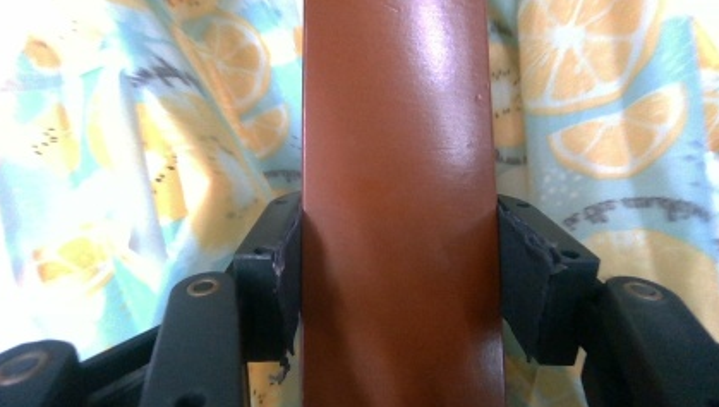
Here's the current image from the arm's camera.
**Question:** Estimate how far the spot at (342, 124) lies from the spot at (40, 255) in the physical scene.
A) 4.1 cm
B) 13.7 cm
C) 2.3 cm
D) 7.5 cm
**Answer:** B

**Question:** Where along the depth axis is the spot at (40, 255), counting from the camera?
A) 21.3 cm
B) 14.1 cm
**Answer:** B

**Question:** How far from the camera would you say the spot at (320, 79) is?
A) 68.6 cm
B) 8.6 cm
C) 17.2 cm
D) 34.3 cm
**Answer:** B

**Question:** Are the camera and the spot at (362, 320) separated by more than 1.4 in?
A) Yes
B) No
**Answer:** A

